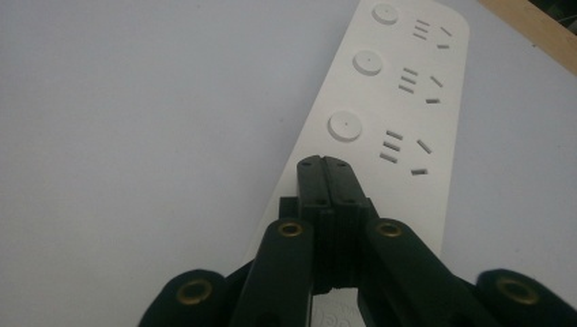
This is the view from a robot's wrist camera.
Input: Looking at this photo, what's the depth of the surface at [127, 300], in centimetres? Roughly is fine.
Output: In camera coordinates, the surface at [127, 300] has a depth of 12 cm.
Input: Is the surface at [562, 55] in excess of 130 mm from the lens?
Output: yes
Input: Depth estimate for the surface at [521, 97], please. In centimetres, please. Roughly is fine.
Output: The surface at [521, 97] appears at a camera distance of 21 cm.
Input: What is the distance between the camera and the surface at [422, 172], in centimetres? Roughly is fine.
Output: From where the picture was taken, the surface at [422, 172] is about 13 cm away.
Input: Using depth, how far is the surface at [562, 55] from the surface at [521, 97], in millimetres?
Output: As the crow flies, the surface at [562, 55] to the surface at [521, 97] is 114 mm.
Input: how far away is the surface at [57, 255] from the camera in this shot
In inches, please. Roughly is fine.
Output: The camera is separated from the surface at [57, 255] by 5 in.
